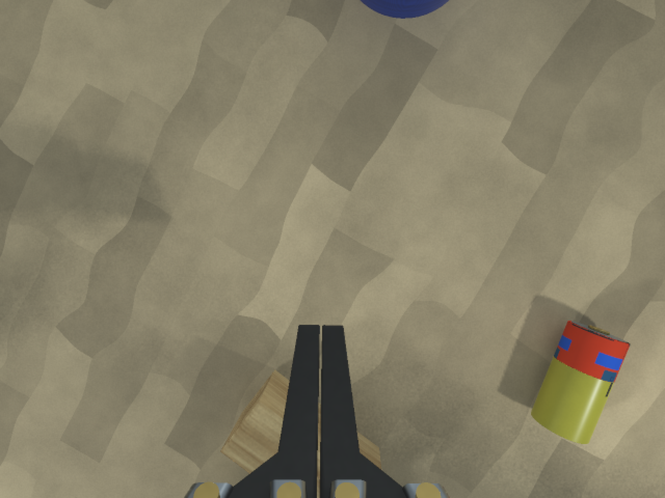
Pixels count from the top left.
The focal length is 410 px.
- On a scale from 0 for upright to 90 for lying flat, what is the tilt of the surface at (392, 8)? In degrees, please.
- about 5°
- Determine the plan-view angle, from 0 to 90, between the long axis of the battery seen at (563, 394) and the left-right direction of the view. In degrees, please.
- about 71°
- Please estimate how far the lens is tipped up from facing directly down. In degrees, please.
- about 6°
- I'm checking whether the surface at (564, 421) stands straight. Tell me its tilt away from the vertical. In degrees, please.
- about 63°
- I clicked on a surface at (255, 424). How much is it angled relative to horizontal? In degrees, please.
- about 0°
